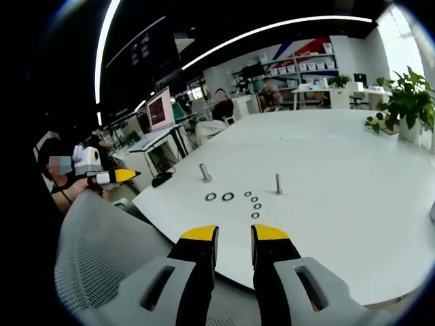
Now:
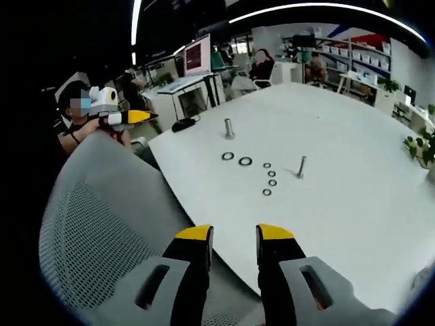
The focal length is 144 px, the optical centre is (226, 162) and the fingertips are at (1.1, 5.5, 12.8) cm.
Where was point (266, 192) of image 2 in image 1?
[254, 216]
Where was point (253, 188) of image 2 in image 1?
[241, 216]
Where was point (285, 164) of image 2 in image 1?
[263, 186]
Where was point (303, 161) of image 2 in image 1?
[277, 178]
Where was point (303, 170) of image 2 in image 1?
[280, 187]
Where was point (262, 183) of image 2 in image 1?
[248, 209]
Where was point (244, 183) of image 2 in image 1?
[232, 214]
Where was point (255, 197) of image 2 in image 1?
[246, 223]
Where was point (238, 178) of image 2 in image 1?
[225, 212]
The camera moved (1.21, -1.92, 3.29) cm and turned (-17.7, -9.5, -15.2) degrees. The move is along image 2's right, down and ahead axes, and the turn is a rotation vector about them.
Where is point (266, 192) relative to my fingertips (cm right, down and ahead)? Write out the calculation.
Match in image 1: (254, 216)
Lens distortion: too large to triangulate
Estimated depth ≈ 29.6 cm
Right of the camera ≈ 8.5 cm
Down from the camera ≈ 6.5 cm
From the fingertips = (right, down, depth) - fingertips = (8.5, 6.5, 29.6) - (1.1, 5.5, 12.8) = (7.4, 1.0, 16.8) cm
Between the fingers? no
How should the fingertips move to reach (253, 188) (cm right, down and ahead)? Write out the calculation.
Match in image 1: (241, 216)
Lens distortion: too large to triangulate
Estimated depth ≈ 31.1 cm
Right of the camera ≈ 5.8 cm
Down from the camera ≈ 5.8 cm
From the fingertips = (right, down, depth) - fingertips = (5.8, 5.8, 31.1) - (1.1, 5.5, 12.8) = (4.7, 0.3, 18.3) cm
Between the fingers? no
